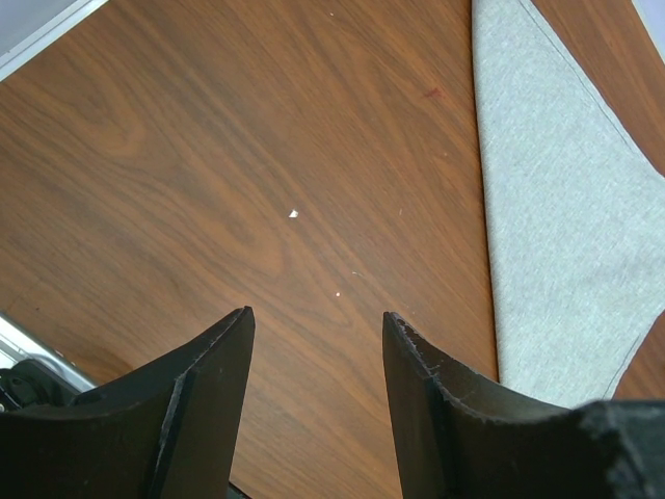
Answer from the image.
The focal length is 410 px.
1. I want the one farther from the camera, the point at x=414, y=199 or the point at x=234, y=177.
the point at x=414, y=199
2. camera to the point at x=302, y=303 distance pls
382 millimetres
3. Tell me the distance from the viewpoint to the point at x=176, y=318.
347 millimetres
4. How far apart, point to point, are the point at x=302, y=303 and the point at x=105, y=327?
167 millimetres
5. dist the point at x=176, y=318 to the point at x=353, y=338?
166 millimetres
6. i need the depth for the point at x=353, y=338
401 millimetres
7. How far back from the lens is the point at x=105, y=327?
330 millimetres
